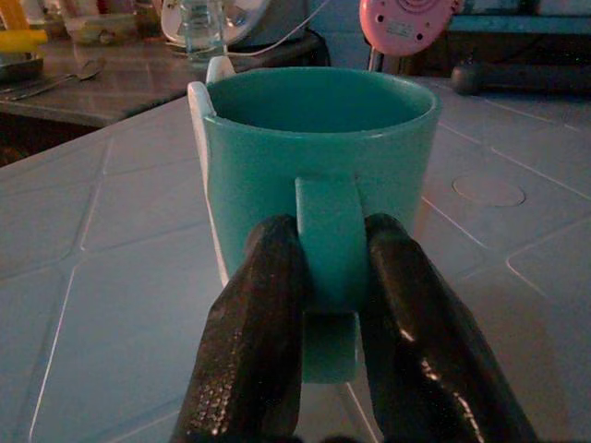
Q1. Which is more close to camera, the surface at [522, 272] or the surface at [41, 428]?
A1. the surface at [41, 428]

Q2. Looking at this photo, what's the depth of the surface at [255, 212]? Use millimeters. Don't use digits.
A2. one hundred six millimetres

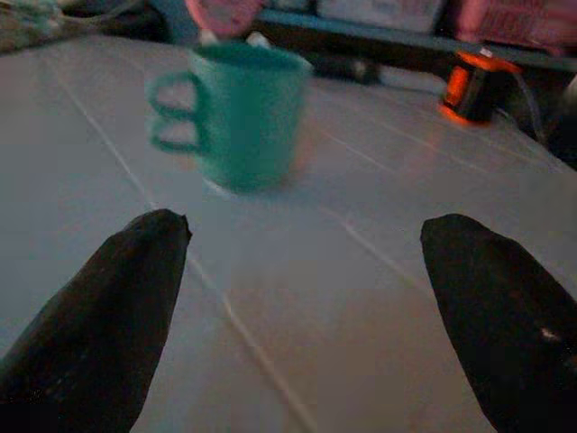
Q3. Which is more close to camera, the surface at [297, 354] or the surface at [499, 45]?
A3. the surface at [297, 354]

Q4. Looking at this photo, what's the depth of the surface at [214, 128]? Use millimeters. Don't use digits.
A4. two hundred forty-eight millimetres

